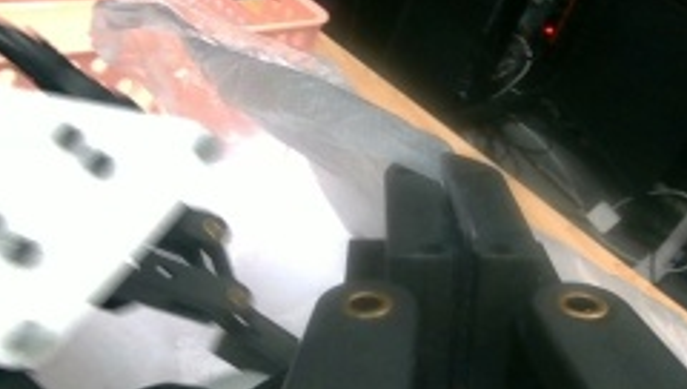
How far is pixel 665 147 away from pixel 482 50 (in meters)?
0.571

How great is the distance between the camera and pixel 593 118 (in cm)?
185.3

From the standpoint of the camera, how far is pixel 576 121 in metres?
1.911

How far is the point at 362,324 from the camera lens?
6.8cm

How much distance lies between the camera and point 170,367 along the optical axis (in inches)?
11.09

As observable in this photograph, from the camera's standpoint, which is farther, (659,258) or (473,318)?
(659,258)

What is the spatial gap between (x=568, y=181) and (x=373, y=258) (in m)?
1.905

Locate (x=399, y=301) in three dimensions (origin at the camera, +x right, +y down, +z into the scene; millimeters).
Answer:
(7, 12, 72)

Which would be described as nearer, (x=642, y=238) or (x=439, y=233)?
(x=439, y=233)

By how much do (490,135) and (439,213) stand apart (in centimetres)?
190.8

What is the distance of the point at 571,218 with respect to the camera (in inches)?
67.29

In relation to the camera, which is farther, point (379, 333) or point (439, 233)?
point (439, 233)

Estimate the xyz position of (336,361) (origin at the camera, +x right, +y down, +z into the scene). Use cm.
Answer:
(-0.1, 1.7, 6.3)

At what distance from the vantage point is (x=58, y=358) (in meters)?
0.272

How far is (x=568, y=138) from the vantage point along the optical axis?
1.936 metres

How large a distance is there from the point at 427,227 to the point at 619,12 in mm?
1904

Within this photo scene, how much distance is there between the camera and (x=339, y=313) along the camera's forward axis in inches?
2.78

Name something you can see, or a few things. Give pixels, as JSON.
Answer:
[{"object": "bag", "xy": [256, 84]}]
